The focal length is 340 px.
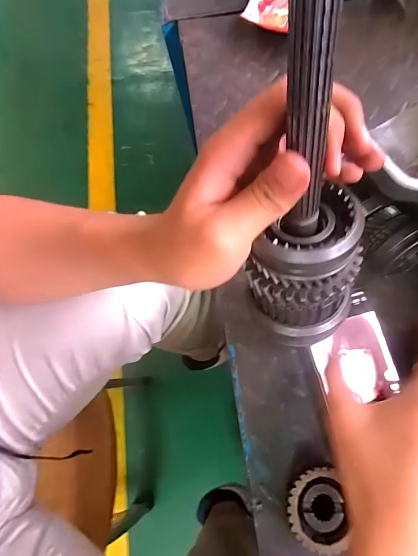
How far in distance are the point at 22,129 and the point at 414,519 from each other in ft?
7.34

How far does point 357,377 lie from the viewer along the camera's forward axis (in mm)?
310

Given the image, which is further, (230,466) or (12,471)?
(230,466)

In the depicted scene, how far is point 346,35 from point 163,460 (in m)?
1.03

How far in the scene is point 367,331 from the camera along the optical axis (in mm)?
318

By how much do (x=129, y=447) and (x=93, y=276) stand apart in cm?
85.4

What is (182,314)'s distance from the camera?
41.0 centimetres

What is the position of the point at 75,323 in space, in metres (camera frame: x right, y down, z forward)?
(-0.116, 0.038, 0.339)

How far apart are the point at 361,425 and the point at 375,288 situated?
14.6 centimetres

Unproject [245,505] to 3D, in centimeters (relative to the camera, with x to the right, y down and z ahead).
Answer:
(7.5, 38.8, 62.7)

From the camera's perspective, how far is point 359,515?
0.20 m

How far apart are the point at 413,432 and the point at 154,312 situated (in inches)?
9.37

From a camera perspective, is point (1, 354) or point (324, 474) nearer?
point (324, 474)

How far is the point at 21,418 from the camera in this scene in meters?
0.45

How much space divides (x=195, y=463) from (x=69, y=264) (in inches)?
33.14

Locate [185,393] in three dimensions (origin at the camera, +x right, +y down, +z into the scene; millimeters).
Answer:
(-50, 313, 1009)

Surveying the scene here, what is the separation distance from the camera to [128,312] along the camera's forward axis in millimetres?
332

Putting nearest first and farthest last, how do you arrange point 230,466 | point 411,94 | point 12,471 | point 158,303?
point 158,303 → point 411,94 → point 12,471 → point 230,466

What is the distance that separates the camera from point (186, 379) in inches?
39.83

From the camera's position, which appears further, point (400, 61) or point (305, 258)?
point (400, 61)

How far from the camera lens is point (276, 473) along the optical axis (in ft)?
1.01

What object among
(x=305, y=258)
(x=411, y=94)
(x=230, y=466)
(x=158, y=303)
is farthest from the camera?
(x=230, y=466)

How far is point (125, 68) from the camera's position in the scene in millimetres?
1413
